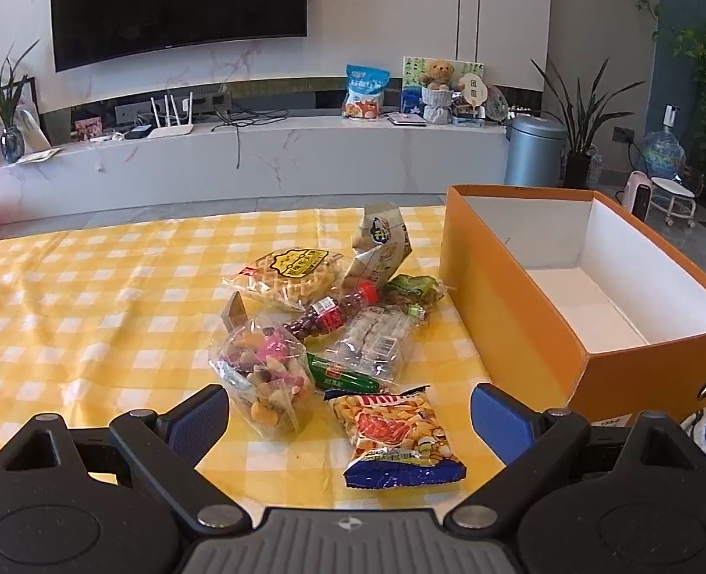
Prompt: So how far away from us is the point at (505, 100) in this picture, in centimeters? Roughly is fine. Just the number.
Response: 192

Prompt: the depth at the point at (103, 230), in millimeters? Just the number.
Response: 650

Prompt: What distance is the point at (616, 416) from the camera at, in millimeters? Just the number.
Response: 276

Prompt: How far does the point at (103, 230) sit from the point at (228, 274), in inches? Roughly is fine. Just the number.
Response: 12

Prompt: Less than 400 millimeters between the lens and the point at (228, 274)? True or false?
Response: false

